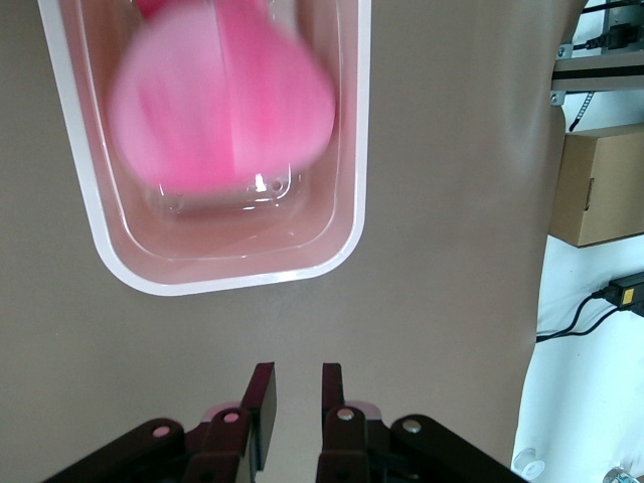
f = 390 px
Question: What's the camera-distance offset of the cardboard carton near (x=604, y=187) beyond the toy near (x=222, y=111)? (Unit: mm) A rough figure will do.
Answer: roughly 249 mm

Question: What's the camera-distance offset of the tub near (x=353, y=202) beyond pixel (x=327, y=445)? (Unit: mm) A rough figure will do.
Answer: roughly 267 mm

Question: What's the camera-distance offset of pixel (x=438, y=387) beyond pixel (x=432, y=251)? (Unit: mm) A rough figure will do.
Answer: roughly 103 mm

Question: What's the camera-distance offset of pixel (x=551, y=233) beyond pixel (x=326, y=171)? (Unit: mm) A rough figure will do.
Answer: roughly 214 mm

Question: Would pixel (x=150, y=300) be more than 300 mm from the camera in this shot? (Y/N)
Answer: Y

